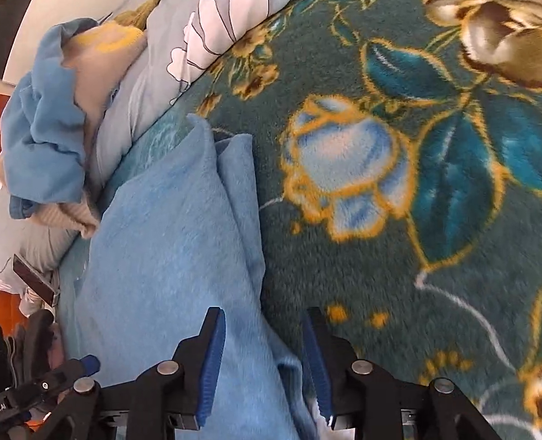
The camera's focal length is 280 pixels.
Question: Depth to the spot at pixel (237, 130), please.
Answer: 17.9 cm.

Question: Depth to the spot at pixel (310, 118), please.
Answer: 14.3 cm.

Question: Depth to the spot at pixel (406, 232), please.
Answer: 10.0 cm.

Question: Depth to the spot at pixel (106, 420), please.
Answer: 5.6 cm.

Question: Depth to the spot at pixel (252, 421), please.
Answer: 11.0 cm.

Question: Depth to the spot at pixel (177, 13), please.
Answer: 22.2 cm.

